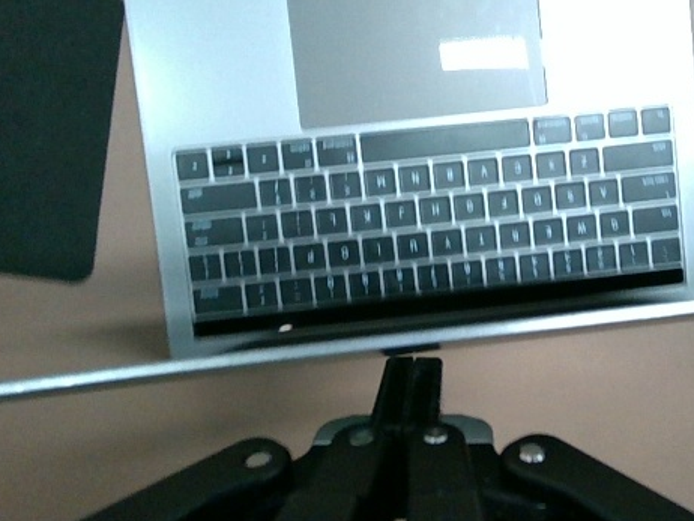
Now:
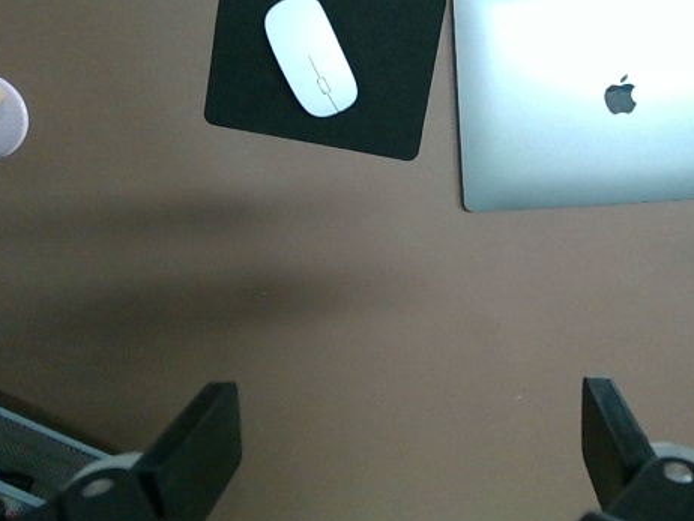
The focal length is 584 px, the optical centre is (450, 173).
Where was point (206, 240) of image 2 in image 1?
out of view
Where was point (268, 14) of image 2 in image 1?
out of view
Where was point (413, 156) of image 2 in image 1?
[86, 273]
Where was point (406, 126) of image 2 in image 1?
[67, 223]
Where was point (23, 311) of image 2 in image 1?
out of view
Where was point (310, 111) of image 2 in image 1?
out of view
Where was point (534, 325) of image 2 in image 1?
out of view
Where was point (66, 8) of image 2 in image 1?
out of view
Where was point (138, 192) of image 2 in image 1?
out of view
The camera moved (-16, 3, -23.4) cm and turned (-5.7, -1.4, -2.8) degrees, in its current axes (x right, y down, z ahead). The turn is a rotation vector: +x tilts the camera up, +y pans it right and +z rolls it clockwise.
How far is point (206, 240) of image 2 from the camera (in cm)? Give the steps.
Same point in image 1: out of view, so can't triangulate
Depth ≈ 56.8 cm
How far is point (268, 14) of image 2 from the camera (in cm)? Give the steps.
Same point in image 1: out of view, so can't triangulate
Depth ≈ 52.3 cm
